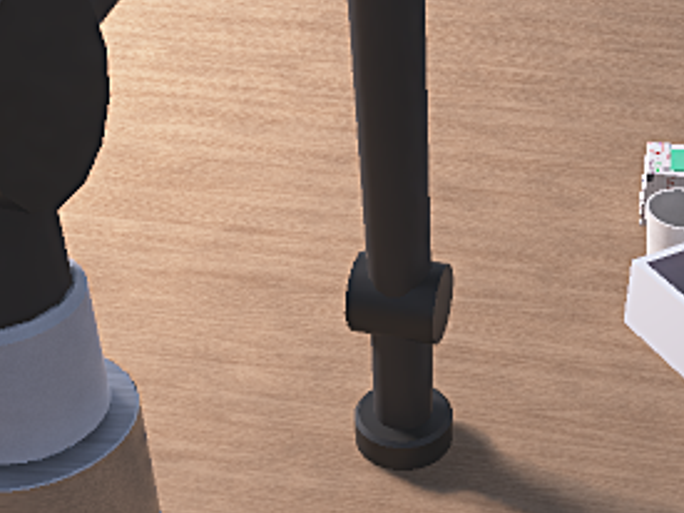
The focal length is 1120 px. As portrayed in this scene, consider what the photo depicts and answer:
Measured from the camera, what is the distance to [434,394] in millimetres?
977

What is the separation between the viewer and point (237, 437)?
99.8 centimetres

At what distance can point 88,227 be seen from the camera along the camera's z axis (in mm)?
1287

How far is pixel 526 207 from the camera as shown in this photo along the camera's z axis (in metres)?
1.283

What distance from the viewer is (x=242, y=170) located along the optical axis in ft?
4.516

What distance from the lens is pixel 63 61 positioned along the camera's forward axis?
1.082ft

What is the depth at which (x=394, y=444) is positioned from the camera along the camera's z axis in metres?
0.932
